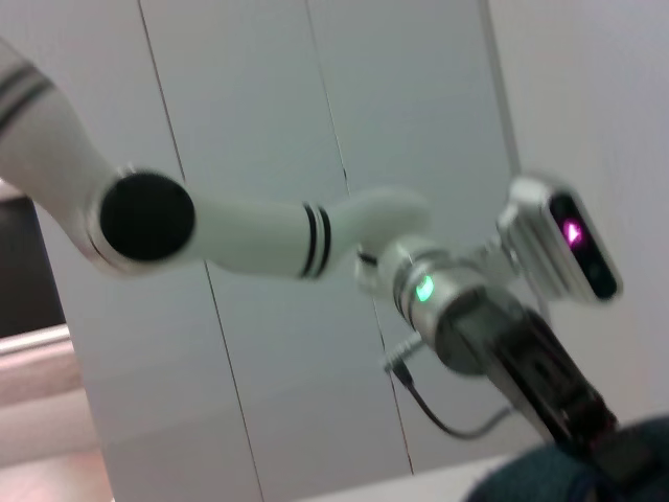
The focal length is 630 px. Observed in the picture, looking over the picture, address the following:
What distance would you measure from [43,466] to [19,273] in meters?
1.299

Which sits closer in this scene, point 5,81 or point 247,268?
point 5,81

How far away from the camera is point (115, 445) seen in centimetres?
160.8

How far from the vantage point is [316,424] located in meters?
1.534

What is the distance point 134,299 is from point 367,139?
68.8cm

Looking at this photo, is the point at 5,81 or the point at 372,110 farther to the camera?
the point at 372,110

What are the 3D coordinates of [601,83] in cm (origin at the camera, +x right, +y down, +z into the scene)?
(37.0, -24.3, 91.1)

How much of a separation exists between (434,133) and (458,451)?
2.430 feet

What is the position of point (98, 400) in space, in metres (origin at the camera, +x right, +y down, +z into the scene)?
(-0.608, 0.367, 1.598)

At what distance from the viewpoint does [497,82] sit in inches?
54.76

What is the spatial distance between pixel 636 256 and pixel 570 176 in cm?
22.9

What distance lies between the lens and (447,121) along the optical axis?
141.8 centimetres

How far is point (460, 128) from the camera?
1416 mm

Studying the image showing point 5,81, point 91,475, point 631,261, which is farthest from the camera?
point 91,475

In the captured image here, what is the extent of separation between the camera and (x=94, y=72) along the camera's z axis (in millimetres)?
1507

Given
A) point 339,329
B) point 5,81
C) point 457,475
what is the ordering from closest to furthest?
point 5,81 → point 457,475 → point 339,329

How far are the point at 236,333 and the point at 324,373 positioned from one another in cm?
23.4

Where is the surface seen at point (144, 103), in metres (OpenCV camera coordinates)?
(-0.465, -0.356, 1.504)

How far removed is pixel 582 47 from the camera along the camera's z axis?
948 mm

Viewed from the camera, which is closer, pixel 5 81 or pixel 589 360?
pixel 5 81

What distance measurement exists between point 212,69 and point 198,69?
0.115ft

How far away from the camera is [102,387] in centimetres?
159.3

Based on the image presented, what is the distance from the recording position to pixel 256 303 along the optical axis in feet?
4.985
